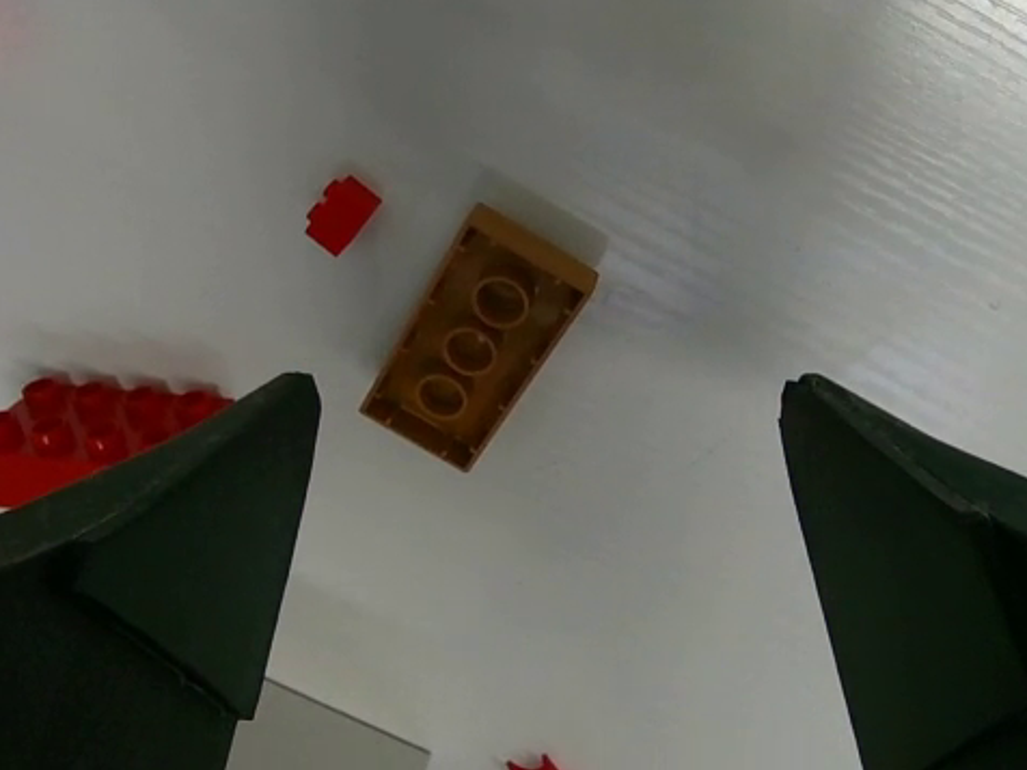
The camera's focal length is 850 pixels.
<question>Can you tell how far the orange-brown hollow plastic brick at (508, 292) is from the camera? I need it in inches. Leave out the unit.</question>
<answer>7.6</answer>
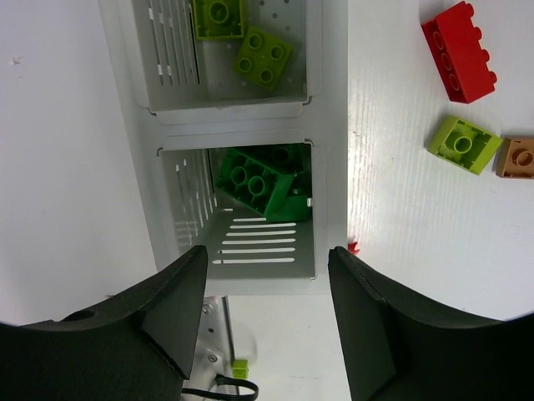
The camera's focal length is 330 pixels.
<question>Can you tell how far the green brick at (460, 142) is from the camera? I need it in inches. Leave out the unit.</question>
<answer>10.0</answer>
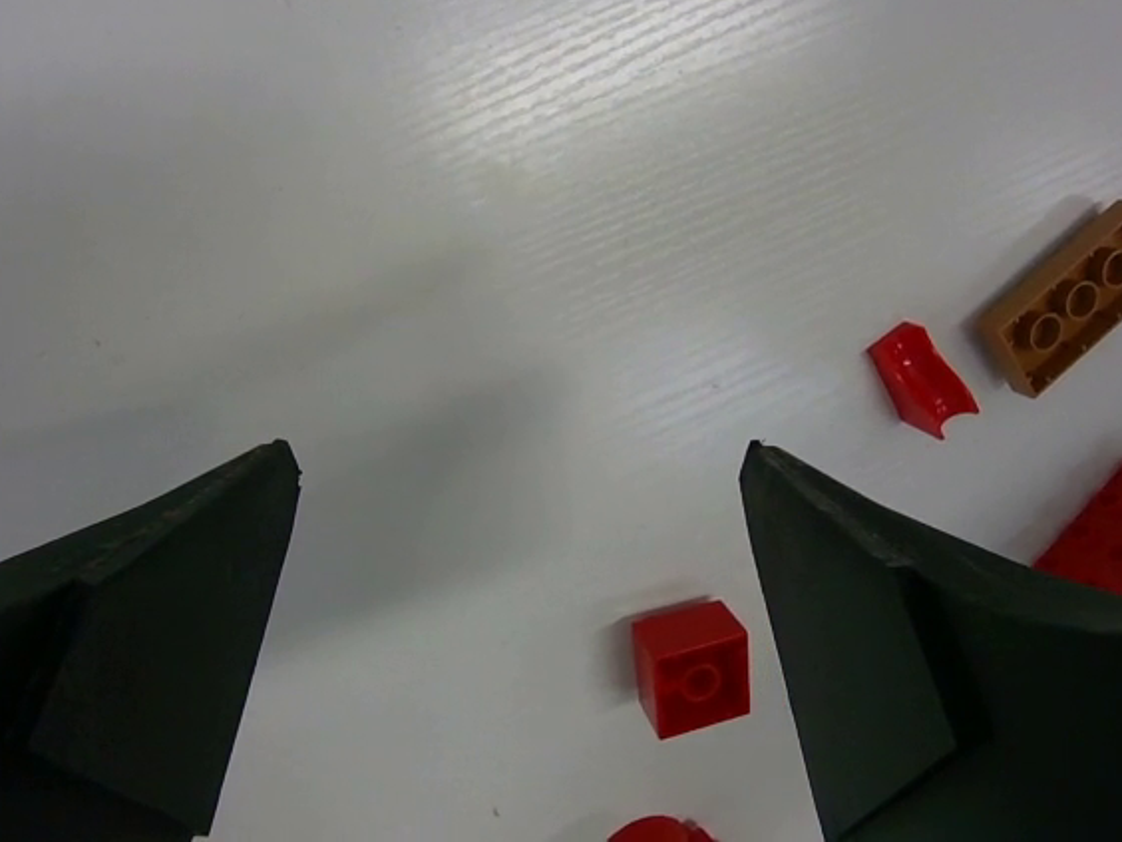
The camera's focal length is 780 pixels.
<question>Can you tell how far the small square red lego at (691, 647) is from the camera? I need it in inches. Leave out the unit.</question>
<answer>9.2</answer>
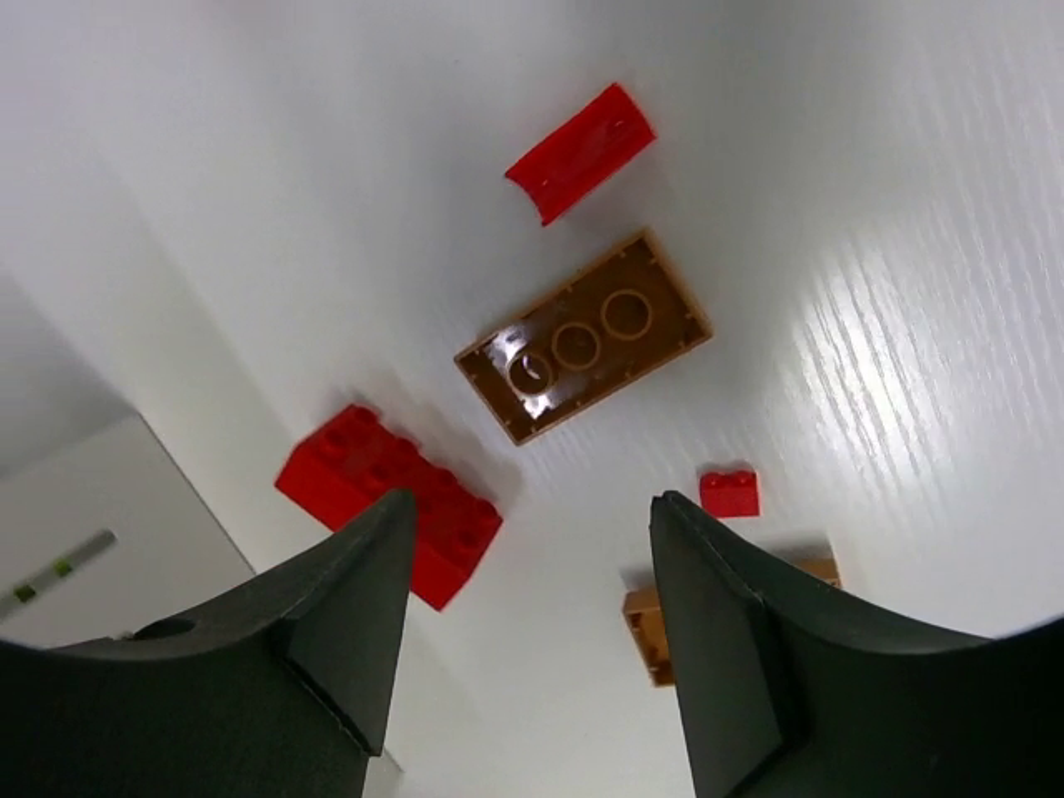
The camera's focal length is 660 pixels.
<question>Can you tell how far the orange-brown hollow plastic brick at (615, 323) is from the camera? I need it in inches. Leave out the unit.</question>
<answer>6.7</answer>
